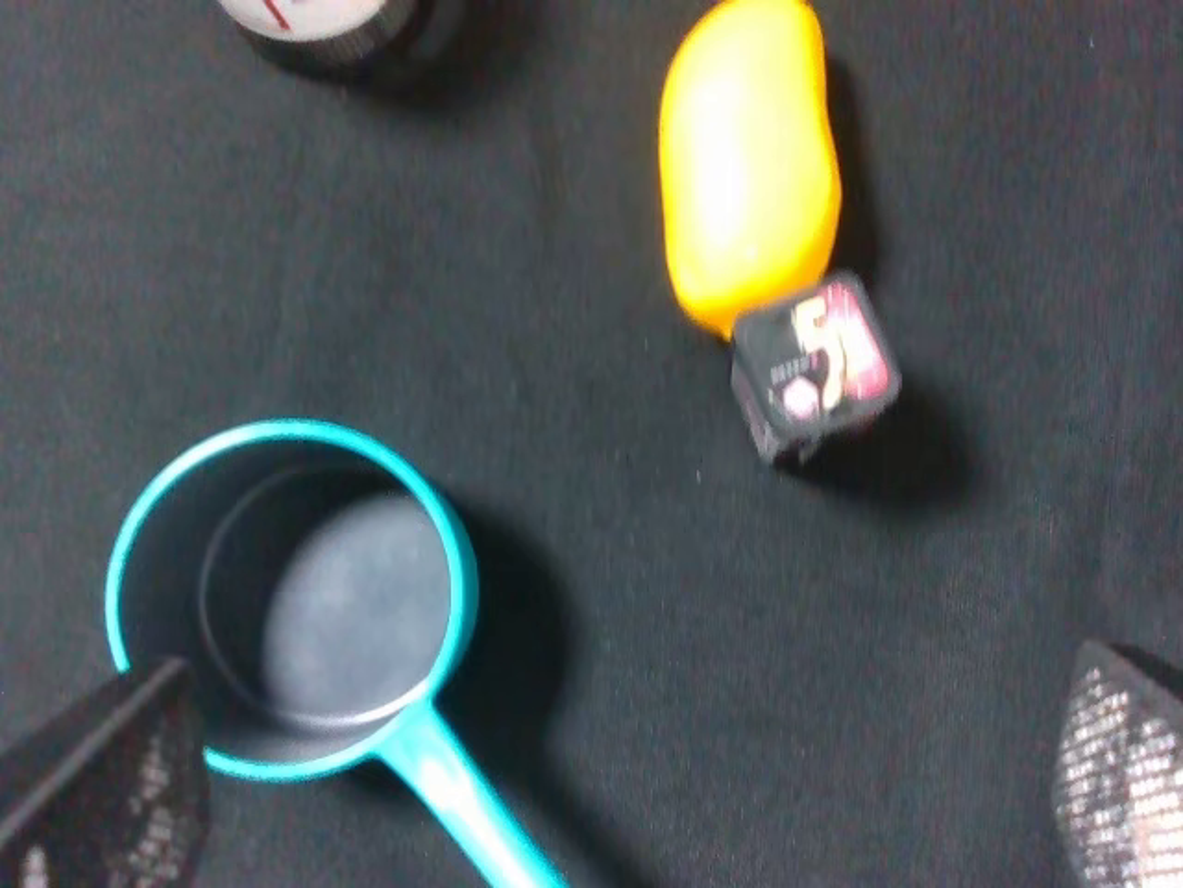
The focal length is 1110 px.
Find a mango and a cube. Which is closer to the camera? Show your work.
Mango: at (745, 158), depth ≈ 37.6 cm
Cube: at (814, 369), depth ≈ 33.7 cm
Depths: 33.7 < 37.6
Closer to the camera: cube
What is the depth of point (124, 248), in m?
0.447
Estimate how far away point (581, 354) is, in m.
0.425
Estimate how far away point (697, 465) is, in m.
0.415
